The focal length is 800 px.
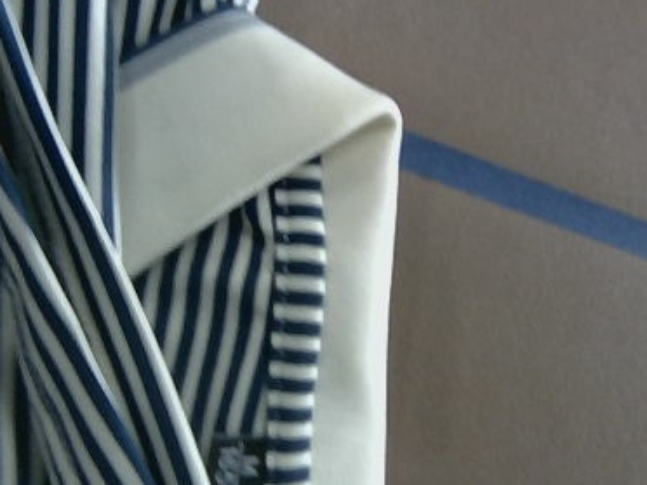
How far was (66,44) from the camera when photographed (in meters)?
0.163

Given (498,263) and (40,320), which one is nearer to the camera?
(40,320)

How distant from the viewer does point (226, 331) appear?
0.179m

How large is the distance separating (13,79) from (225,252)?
5.6 cm

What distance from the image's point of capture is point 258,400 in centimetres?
18.0

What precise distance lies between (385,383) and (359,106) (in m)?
0.067

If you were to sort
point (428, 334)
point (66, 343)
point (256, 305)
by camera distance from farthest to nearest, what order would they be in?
point (428, 334) > point (256, 305) > point (66, 343)

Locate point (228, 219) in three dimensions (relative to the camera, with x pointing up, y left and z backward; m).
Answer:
(0.005, 0.021, -0.178)

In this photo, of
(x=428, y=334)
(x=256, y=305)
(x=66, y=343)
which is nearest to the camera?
(x=66, y=343)

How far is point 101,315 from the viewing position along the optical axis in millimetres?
162

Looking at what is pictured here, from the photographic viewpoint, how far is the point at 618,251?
0.223 metres

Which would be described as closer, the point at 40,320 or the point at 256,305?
the point at 40,320

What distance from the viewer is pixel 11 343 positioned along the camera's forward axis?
0.533ft

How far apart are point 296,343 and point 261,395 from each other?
14 mm

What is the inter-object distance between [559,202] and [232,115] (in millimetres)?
96

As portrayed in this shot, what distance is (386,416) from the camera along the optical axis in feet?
0.657

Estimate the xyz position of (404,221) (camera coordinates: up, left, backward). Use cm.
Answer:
(0.5, -2.0, -20.3)

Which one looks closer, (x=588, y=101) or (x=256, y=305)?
(x=256, y=305)

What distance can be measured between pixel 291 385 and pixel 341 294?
0.023m

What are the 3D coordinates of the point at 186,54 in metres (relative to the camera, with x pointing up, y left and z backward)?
(0.041, 0.030, -0.174)

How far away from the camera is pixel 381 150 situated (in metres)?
0.189

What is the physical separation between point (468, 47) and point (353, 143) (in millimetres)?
48

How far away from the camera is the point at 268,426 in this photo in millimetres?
180
